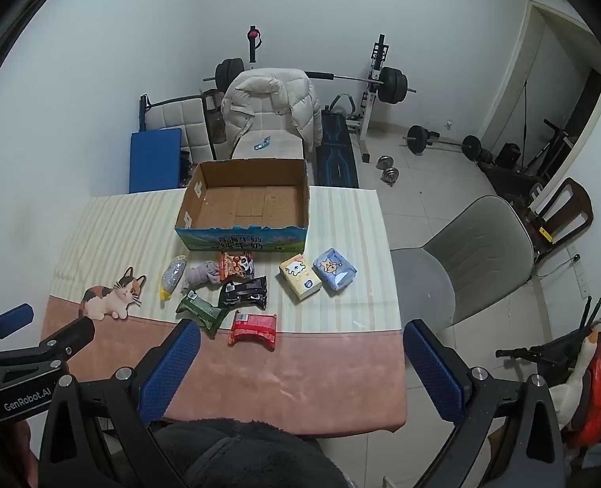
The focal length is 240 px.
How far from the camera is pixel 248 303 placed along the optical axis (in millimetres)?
569

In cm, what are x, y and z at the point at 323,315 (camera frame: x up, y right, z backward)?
(-17.0, 5.5, -56.2)

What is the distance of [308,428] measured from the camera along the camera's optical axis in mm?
423

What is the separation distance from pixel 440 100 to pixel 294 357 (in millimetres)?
2631

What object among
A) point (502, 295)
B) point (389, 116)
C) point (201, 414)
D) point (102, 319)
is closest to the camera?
point (201, 414)

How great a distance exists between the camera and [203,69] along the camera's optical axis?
1.616 metres

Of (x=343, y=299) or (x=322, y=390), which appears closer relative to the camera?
(x=322, y=390)

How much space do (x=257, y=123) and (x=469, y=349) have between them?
197.0 cm

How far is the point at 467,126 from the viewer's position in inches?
80.57

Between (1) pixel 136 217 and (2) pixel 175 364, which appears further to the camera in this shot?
(1) pixel 136 217

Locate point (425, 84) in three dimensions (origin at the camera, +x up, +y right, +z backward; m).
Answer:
(1.554, 1.201, -1.756)

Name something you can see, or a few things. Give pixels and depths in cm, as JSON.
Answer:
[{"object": "red packet", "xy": [253, 327], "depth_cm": 51.1}, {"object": "grey chair", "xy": [461, 259], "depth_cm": 85.8}, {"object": "blue tissue pack", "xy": [335, 268], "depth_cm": 59.4}, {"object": "purple cloth", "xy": [201, 276], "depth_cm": 56.7}, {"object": "orange panda packet", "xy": [235, 265], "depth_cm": 58.1}, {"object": "black packet", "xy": [244, 292], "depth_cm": 56.5}]

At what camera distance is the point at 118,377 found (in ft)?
0.208

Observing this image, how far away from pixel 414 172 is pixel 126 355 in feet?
7.509

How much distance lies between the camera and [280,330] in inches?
21.18

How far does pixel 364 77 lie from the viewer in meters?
1.790

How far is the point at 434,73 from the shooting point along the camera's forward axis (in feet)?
5.339

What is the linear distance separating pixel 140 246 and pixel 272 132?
3.691 feet
